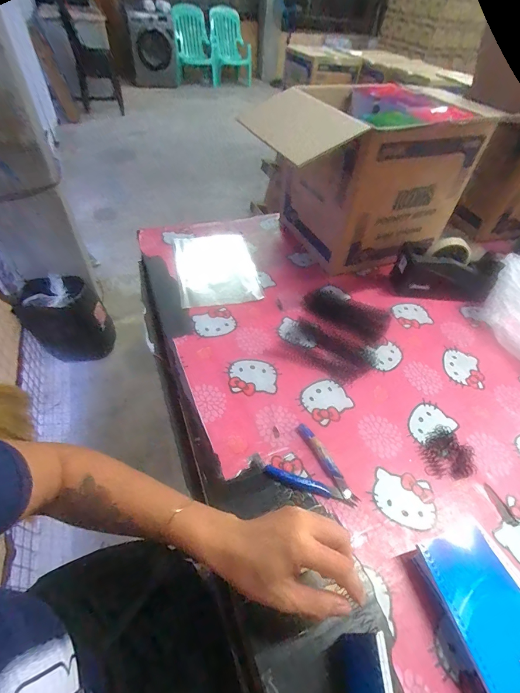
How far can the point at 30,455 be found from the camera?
34.3 cm

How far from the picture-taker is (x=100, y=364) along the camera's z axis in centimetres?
165.1

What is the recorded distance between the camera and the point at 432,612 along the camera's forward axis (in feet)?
1.182

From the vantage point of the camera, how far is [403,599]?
0.368 m

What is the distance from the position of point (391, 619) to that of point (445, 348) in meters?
0.470

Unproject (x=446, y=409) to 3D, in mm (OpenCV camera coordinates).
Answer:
(311, 106, 545)

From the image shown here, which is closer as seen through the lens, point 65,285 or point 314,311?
point 314,311

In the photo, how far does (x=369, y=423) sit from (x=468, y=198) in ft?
2.435

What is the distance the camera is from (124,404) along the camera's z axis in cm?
146.7

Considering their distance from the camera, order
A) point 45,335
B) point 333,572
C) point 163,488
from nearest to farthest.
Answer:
point 333,572 → point 163,488 → point 45,335

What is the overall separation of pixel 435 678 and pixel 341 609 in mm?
146

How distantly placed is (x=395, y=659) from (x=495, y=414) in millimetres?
389

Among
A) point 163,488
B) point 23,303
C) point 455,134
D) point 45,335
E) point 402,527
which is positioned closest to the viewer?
point 163,488

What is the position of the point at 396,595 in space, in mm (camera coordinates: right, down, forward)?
(155, 283, 371)

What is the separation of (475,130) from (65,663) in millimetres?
946

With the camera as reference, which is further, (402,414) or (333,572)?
(402,414)

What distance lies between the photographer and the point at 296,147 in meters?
0.912

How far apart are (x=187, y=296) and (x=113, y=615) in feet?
1.716

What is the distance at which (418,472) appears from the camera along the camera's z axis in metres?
0.466

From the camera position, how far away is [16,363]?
1.370 meters

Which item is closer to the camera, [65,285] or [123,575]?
[123,575]

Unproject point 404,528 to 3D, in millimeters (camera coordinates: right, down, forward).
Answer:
(182, 230, 412)

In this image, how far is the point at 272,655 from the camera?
33.4 centimetres
